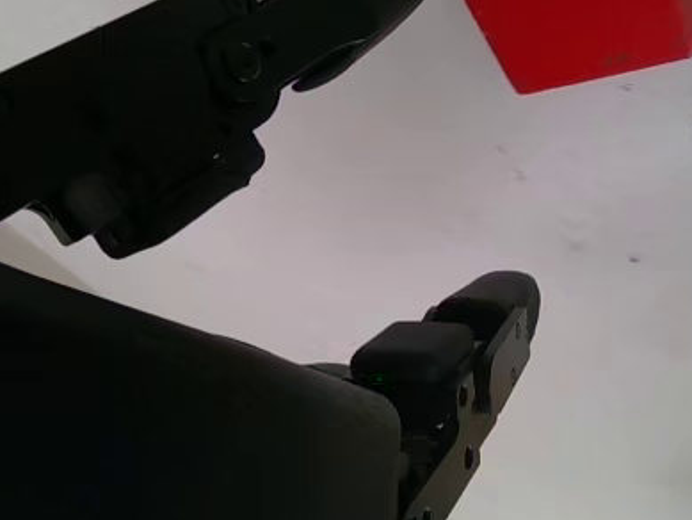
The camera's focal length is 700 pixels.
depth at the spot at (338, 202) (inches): 14.3
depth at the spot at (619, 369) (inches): 14.5
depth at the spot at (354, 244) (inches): 15.4
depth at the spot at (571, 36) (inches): 6.7
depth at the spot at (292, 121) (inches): 12.9
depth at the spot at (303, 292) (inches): 18.3
